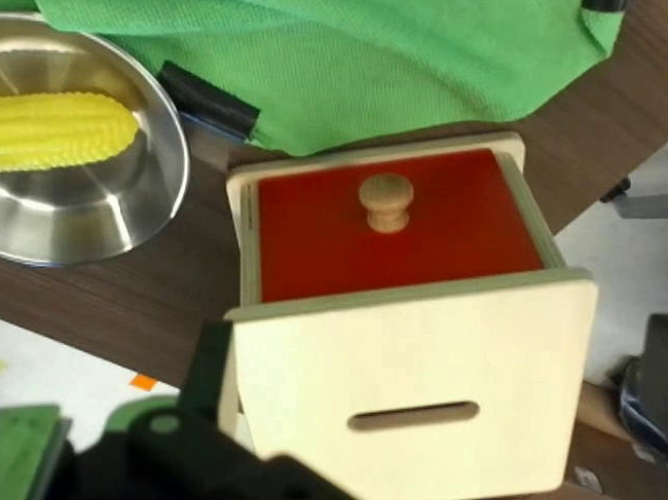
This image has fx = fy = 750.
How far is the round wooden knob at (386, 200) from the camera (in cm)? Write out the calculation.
Real span ≈ 2.6 cm
Edge pixels: (386, 174), (386, 232)
Span in pixels = 232 − 174 = 58 px
Distance from the camera = focal length × real span ÷ span in pixels = 750 × 2.6 ÷ 58 = 33.6 cm
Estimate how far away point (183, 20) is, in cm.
30.2
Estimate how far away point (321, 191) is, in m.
0.36
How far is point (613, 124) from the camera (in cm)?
37.4
